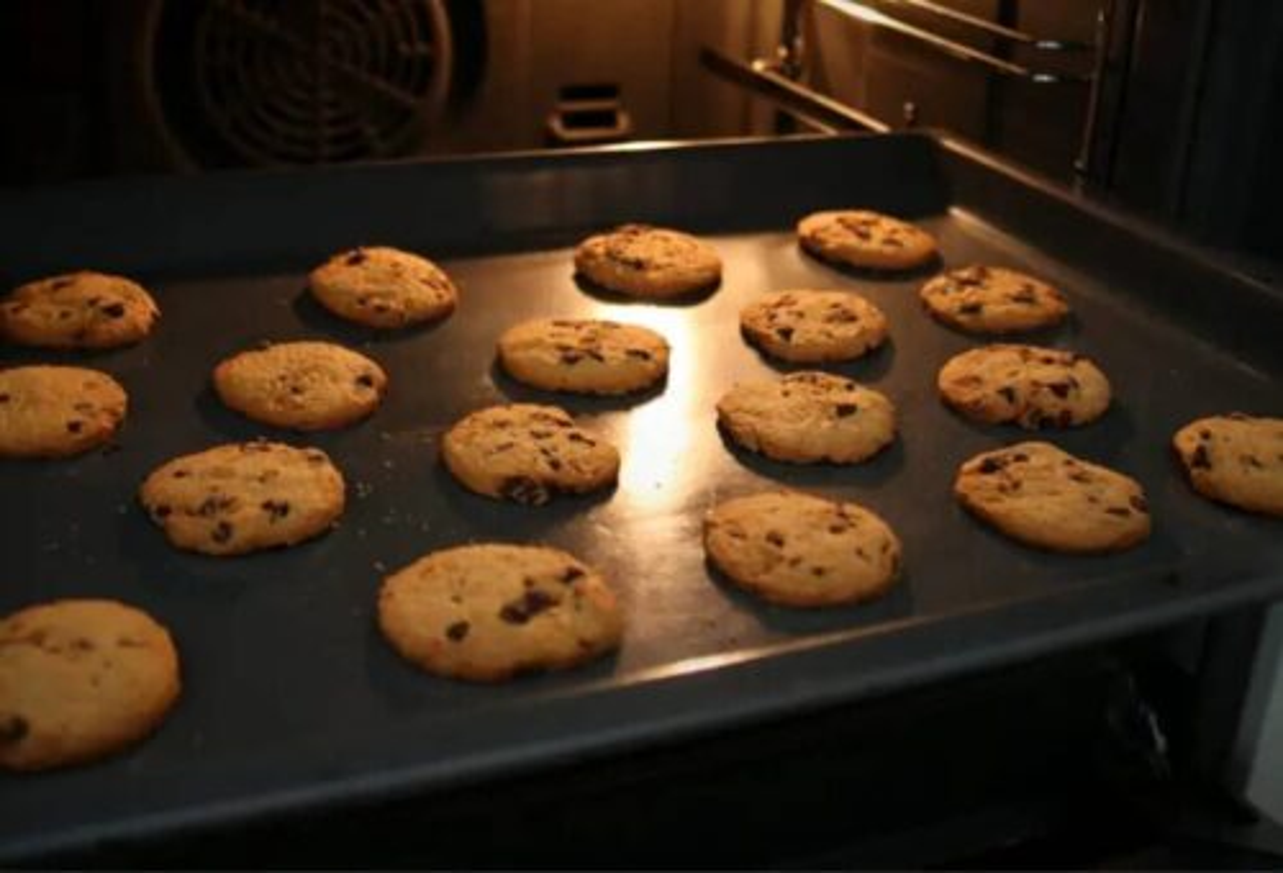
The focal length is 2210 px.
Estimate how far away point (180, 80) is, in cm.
89.1
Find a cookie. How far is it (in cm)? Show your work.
Position in the image: (499, 612)
Endpoints: (381, 612), (619, 612)
Span in pixels = 619 - 381 = 238 px
True span: about 6.9 cm
Depth = focal length * true span / span in pixels = 2210 * 6.9 / 238 = 64.1 cm
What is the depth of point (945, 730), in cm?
67.5
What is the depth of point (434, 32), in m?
0.920
